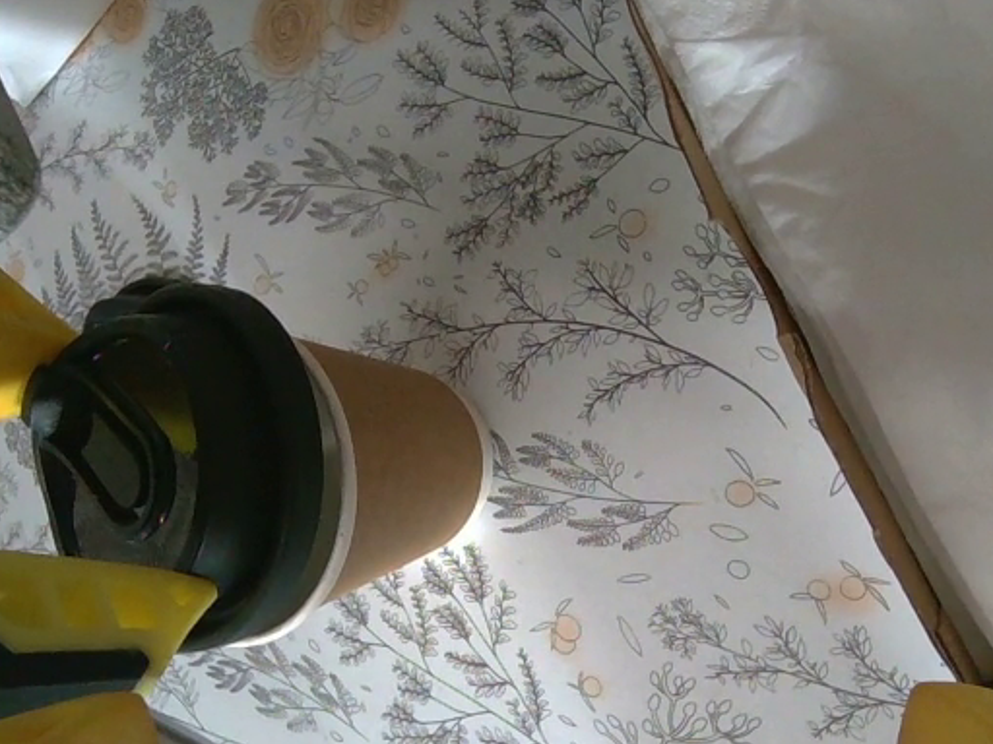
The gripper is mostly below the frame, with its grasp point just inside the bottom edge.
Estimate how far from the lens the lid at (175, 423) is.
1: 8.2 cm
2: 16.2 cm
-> 2
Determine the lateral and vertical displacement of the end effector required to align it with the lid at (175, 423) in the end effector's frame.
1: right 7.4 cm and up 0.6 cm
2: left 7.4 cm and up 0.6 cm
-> 2
